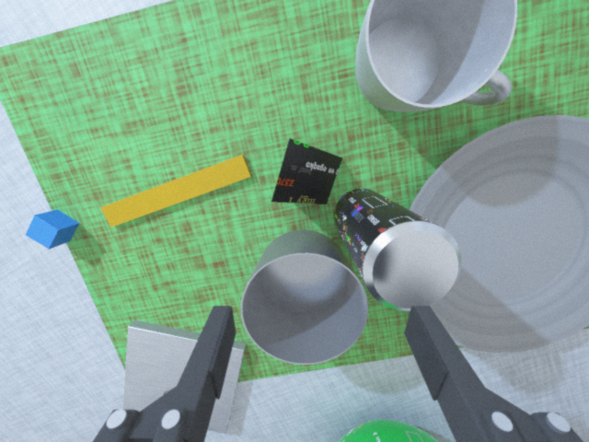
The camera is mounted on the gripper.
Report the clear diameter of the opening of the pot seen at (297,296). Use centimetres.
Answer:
10 centimeters
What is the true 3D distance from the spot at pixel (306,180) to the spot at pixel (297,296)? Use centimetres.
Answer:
14 centimeters
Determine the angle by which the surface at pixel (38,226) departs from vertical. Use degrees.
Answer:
90 degrees
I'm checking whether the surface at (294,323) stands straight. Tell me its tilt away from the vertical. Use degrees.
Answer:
4 degrees
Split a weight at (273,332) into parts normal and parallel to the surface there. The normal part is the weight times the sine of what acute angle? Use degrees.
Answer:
2 degrees
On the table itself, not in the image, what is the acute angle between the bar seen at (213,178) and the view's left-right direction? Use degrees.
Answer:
19 degrees
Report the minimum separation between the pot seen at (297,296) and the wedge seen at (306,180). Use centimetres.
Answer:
3 centimeters
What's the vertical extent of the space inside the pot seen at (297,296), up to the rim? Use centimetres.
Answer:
7 centimeters
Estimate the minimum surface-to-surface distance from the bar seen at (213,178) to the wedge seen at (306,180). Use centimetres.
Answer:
3 centimeters
